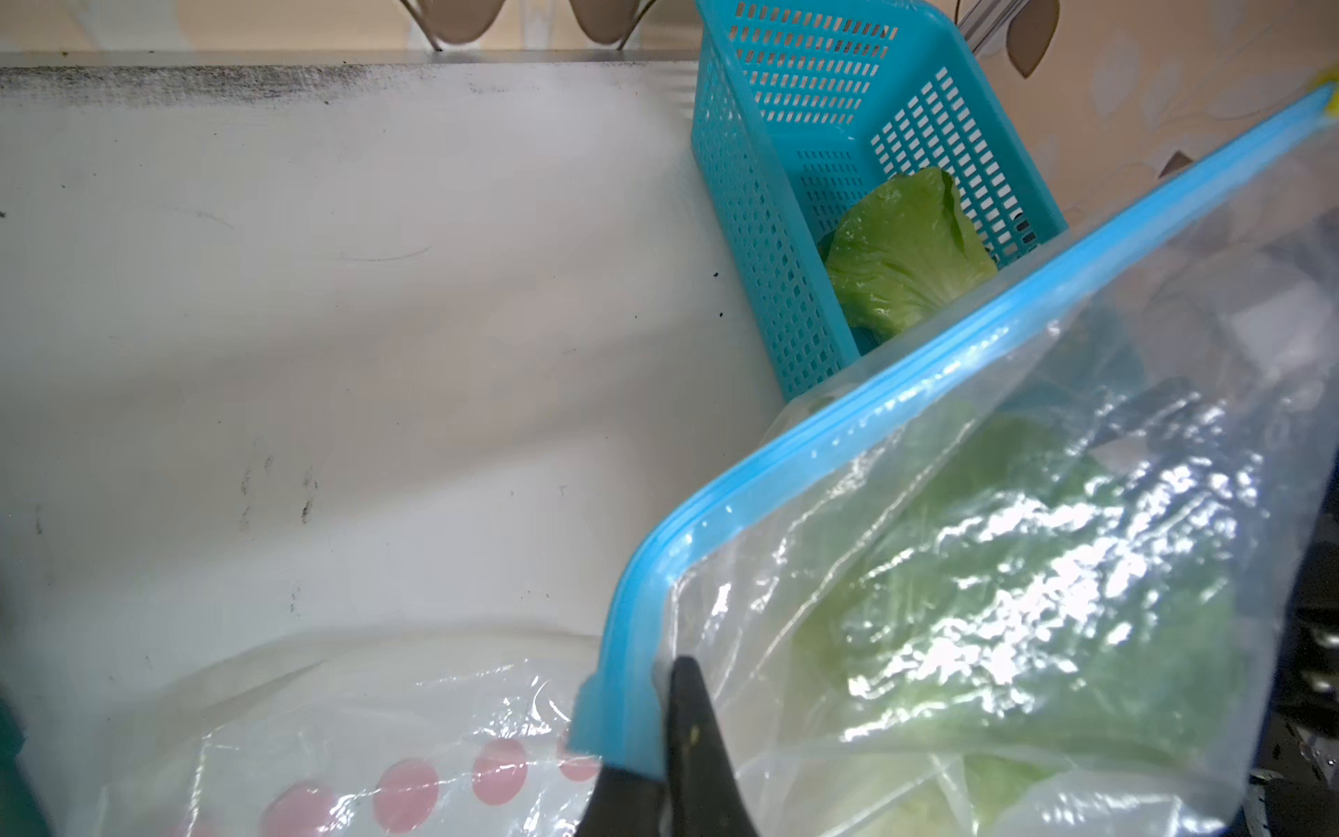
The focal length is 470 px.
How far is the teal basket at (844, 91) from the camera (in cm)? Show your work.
Real size: about 25.5 cm
Edge pixels: (718, 214), (980, 69)
Size in the image = sqrt((980 - 718)^2 + (214 - 69)^2) = 299 px
Distance = focal length * real size / size in the image = 470 * 25.5 / 299 = 40.1 cm
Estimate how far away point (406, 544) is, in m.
0.244
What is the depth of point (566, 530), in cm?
27.2
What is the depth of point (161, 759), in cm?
19.2
